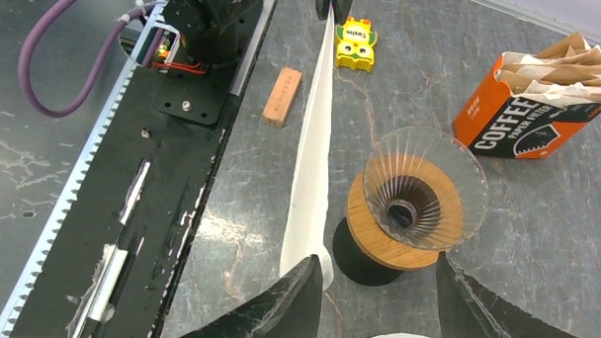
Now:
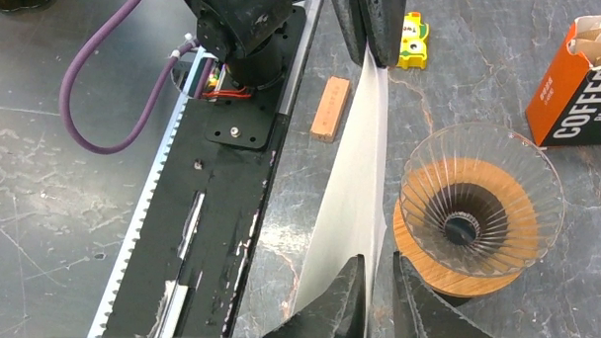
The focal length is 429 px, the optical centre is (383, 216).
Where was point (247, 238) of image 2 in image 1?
[192, 210]
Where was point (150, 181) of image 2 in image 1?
[90, 143]
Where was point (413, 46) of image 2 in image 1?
[362, 51]
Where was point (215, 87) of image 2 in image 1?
[166, 58]
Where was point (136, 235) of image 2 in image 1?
[73, 196]
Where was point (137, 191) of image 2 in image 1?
[75, 151]
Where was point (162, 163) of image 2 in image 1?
[105, 127]
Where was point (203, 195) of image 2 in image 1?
[148, 163]
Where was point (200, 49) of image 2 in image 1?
[151, 18]
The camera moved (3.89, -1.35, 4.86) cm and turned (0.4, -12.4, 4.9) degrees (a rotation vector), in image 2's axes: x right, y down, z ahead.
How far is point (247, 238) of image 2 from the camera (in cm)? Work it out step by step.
In image 1: (192, 210)
Lens distortion: small
Without the rotation = (192, 210) rotated by (-0.4, 12.4, -4.9) degrees = (295, 225)
Parallax in x = 295 − 247 = 48 px
Pixels from centre = 295 − 383 = -88 px
Depth = (focal length × move right − pixels from centre × move ahead) / parallax = (429 × 3.89 − (-88) × 4.86) / 48 = (1668.81 − (-427.68)) / 48 = 2096.49 / 48 = 43.7 cm
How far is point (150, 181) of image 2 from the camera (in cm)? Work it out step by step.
In image 1: (90, 143)
Lens distortion: small
Without the rotation = (90, 143) rotated by (-0.4, 12.4, -4.9) degrees = (206, 173)
Parallax in x = 206 − 150 = 56 px
Pixels from centre = 206 − 383 = -177 px
Depth = (focal length × move right − pixels from centre × move ahead) / parallax = (429 × 3.89 − (-177) × 4.86) / 56 = (1668.81 − (-860.22)) / 56 = 2529.03 / 56 = 45.2 cm
